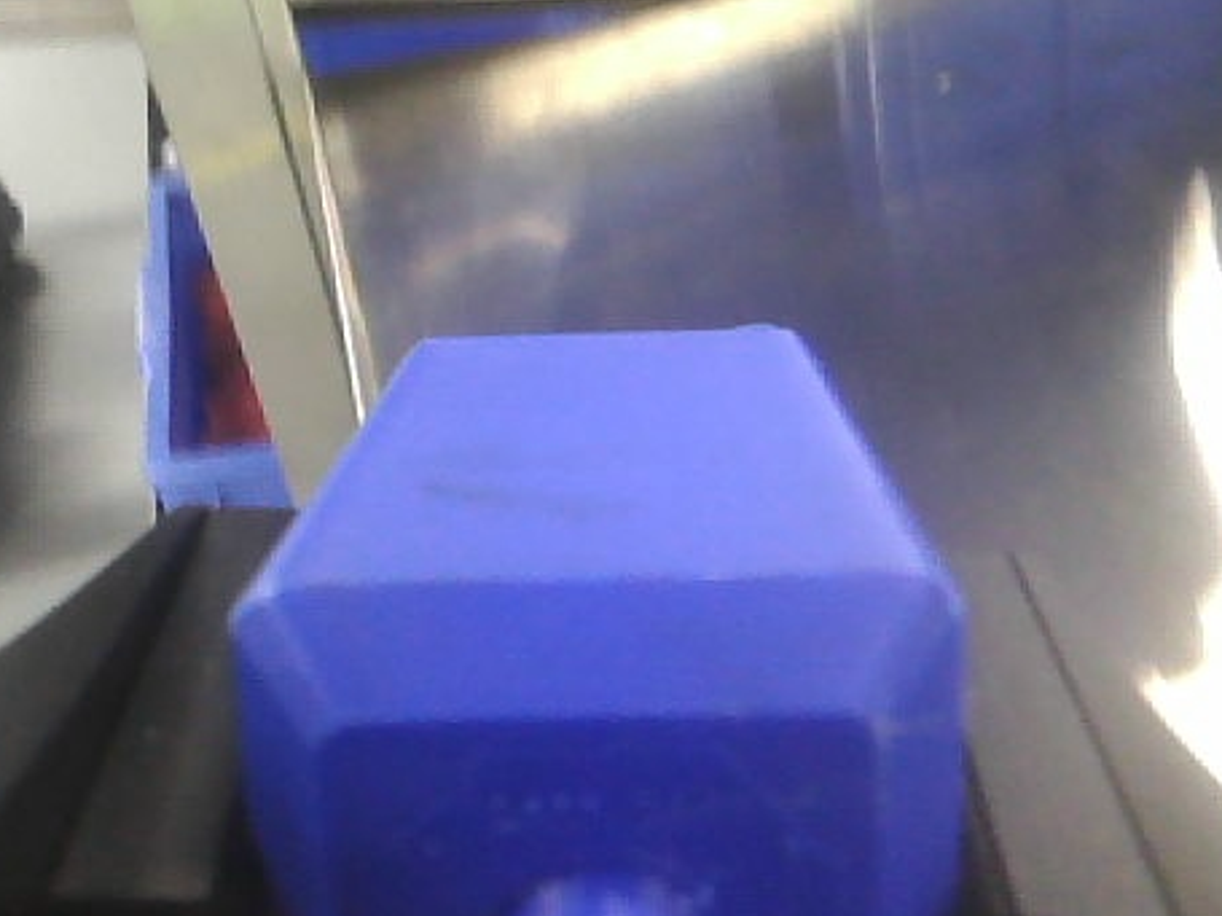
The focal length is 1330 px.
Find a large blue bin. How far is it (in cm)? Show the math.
Position in the image: (602, 640)
Edge pixels: (243, 686), (960, 686)
Apparent size = 960 − 243 = 717 px
Real size ≈ 4.0 cm
Depth = focal length × real size / apparent size = 1330 × 4.0 / 717 = 7.4 cm
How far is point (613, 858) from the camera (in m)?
0.076
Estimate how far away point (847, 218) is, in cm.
47.1
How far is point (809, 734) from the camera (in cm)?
7.1
